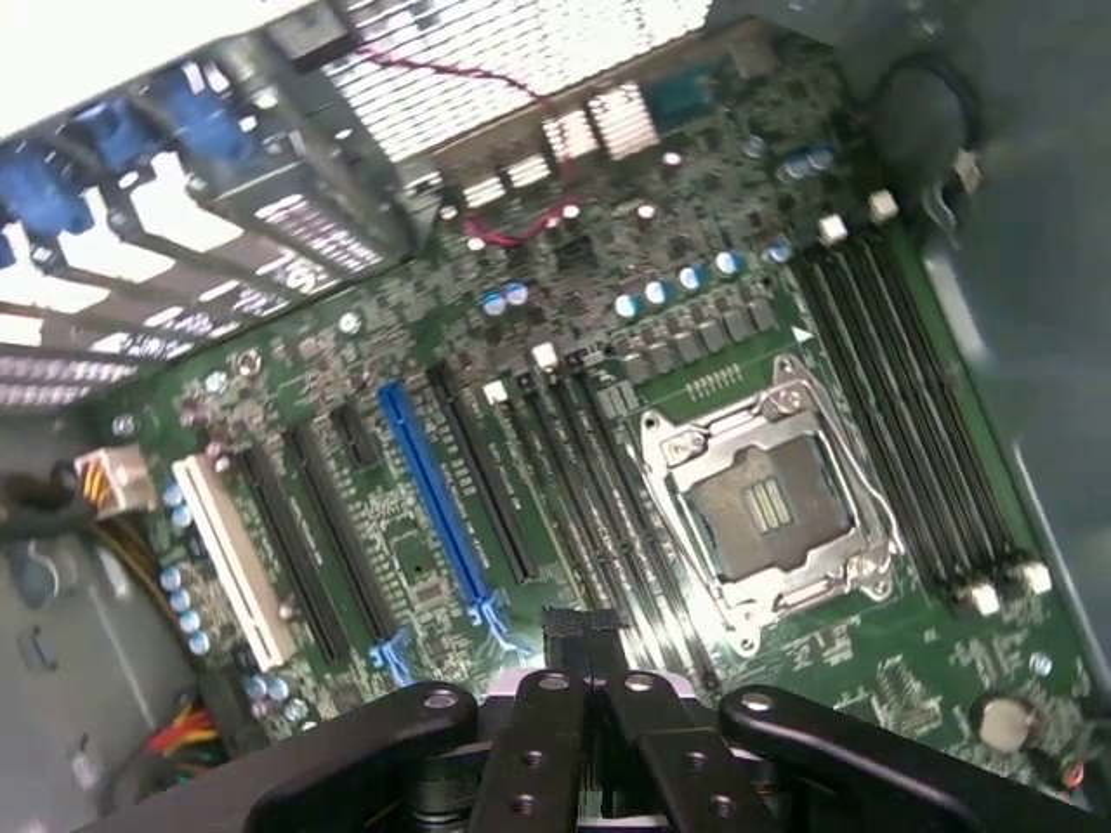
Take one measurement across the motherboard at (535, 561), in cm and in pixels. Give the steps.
Actual size: about 30.9 cm
Endpoints: (242, 685), (967, 380)
Apparent size = sqrt((967 - 242)^2 + (685 - 380)^2) = 787 px
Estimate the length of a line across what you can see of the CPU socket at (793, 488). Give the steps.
Actual size: about 7.6 cm
Endpoints: (682, 548), (855, 456)
Apparent size = sqrt((855 - 682)^2 + (548 - 456)^2) = 196 px
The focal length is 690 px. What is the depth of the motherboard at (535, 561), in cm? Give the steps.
Distance = focal length * actual size / apparent size = 690 * 30.9 / 787 = 27.1 cm
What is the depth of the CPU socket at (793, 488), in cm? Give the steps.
Distance = focal length * actual size / apparent size = 690 * 7.6 / 196 = 26.8 cm
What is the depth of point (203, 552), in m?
0.270
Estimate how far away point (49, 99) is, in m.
0.118
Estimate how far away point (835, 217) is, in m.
0.244
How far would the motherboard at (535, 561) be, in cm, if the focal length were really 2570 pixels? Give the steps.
Distance = focal length * actual size / apparent size = 2570 * 30.9 / 787 = 100.9 cm
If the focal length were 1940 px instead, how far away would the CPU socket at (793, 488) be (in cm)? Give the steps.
Distance = focal length * actual size / apparent size = 1940 * 7.6 / 196 = 75.2 cm
